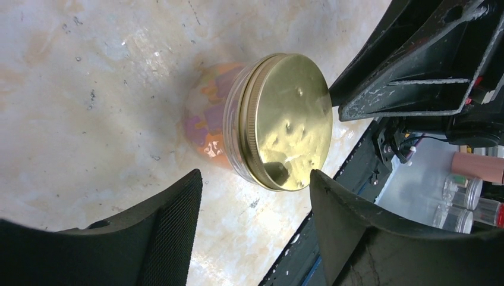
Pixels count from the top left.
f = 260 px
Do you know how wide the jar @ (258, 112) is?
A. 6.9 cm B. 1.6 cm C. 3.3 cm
A.
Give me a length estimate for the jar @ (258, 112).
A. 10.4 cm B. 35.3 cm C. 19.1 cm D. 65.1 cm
A.
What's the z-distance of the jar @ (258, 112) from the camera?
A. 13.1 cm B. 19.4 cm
A.
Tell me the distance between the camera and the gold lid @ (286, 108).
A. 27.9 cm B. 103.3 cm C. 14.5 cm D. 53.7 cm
C.
